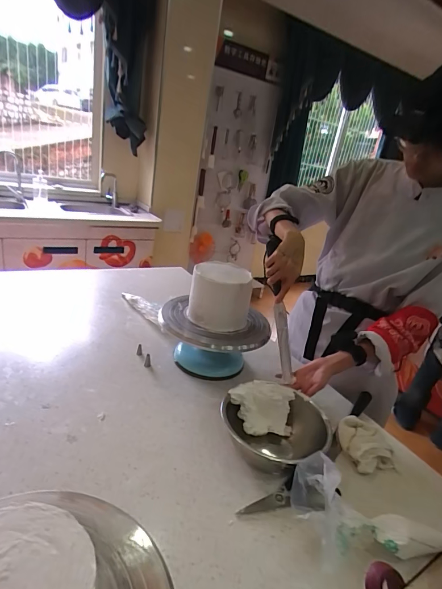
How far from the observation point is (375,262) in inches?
34.14

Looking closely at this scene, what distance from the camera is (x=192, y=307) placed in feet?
2.83

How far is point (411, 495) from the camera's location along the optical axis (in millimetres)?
649

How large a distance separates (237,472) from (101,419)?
0.947 ft

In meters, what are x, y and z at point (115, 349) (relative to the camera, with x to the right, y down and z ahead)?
(-0.283, 0.149, 0.925)

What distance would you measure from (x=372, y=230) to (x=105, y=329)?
778 mm

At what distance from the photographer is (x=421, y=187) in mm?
774

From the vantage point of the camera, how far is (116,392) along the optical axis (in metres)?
0.78

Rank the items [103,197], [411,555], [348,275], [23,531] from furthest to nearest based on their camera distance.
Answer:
1. [103,197]
2. [348,275]
3. [411,555]
4. [23,531]

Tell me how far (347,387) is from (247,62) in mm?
1540

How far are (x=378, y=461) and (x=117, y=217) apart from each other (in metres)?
1.89

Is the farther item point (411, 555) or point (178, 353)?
point (178, 353)

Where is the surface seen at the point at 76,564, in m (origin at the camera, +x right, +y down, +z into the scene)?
(-0.121, 0.226, 0.288)

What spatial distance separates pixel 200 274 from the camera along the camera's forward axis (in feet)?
2.73

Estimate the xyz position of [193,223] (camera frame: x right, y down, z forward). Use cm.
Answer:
(-22.9, -58.4, 284.7)

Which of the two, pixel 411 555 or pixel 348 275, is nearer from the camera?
pixel 411 555

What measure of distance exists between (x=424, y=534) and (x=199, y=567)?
34.8 cm

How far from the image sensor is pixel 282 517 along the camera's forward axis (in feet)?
1.88

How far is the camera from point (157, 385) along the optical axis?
831 millimetres

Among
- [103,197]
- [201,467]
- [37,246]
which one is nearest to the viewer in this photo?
[201,467]

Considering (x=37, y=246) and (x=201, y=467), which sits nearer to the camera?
(x=201, y=467)

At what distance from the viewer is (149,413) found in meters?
0.74

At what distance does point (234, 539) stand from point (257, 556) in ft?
0.13
